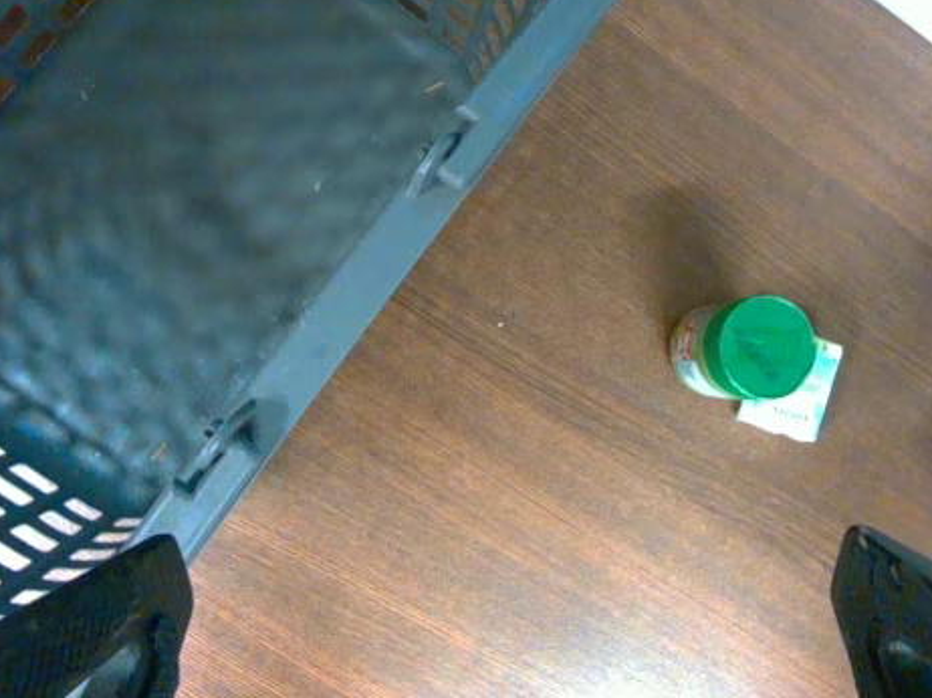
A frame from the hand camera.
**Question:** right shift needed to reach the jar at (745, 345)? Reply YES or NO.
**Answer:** YES

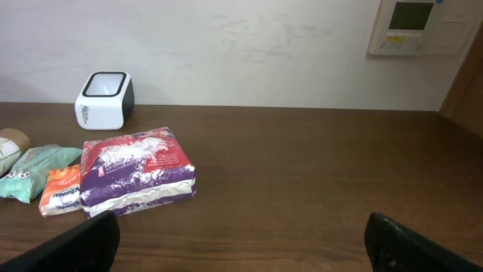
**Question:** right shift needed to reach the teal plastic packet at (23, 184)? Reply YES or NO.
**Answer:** NO

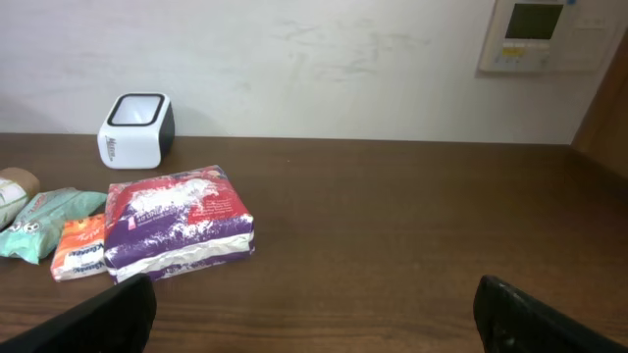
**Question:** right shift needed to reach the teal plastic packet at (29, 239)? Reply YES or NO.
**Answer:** NO

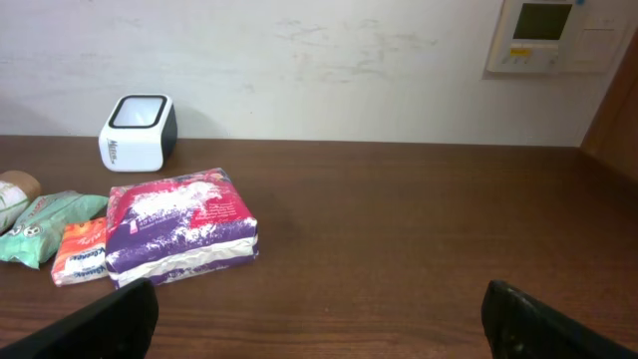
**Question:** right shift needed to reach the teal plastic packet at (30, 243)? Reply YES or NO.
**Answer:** NO

